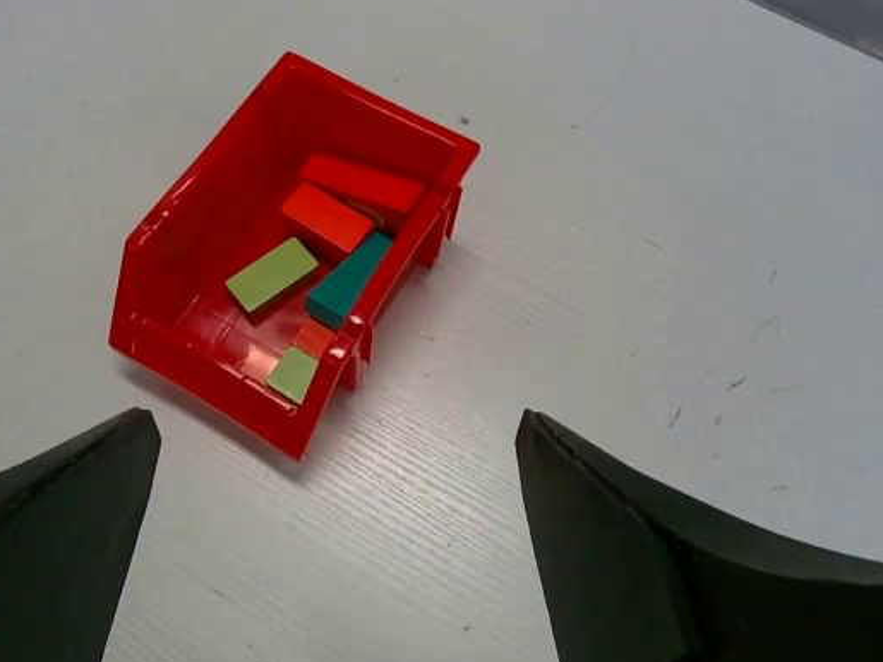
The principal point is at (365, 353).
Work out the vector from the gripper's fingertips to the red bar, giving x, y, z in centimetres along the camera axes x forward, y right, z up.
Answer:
23.2, 0.4, 11.2
